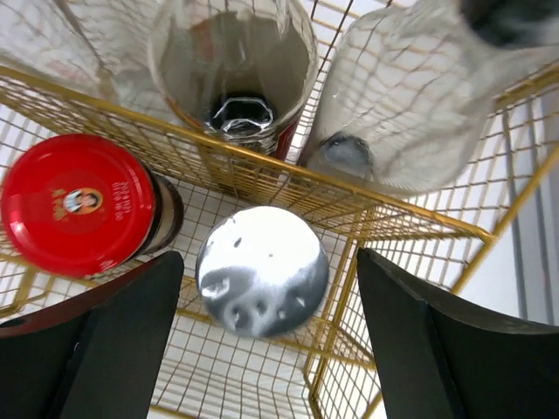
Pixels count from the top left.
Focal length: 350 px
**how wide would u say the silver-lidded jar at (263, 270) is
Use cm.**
Roughly 5.6 centimeters

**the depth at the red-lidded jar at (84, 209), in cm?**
Roughly 15.6 centimeters

